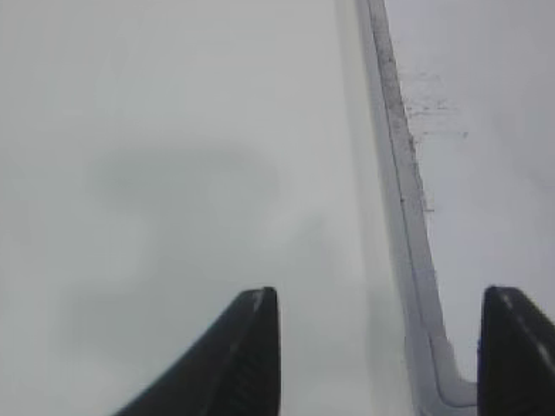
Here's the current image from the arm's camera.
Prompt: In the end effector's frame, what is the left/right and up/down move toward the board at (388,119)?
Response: right 0.8 cm, then down 5.3 cm

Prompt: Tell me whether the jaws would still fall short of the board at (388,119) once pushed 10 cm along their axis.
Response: yes

